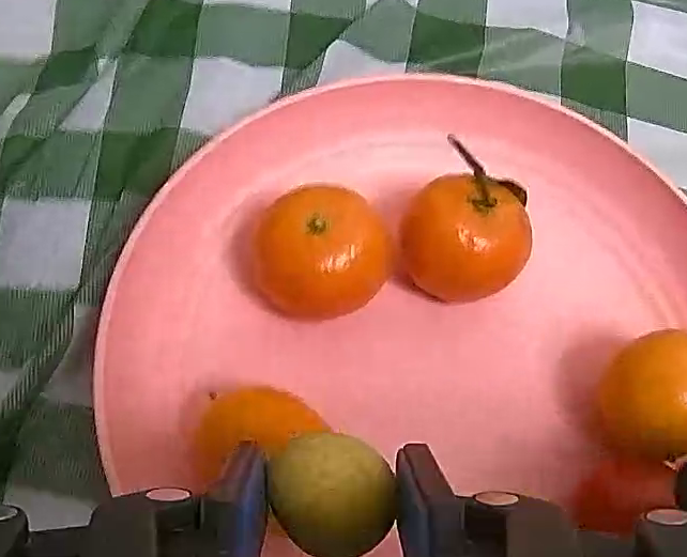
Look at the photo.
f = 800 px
**Question:** Give me the range from the camera to the point at column 90, row 433. (Unit: cm)
**Answer:** 21.1cm

**Question:** Say the depth of the point at column 492, row 529. (Unit: cm)
**Answer:** 9.9cm

**Question:** What is the true 3D distance from the point at column 222, row 166 to the point at column 485, row 506 (cm)?
**Answer:** 15.3cm

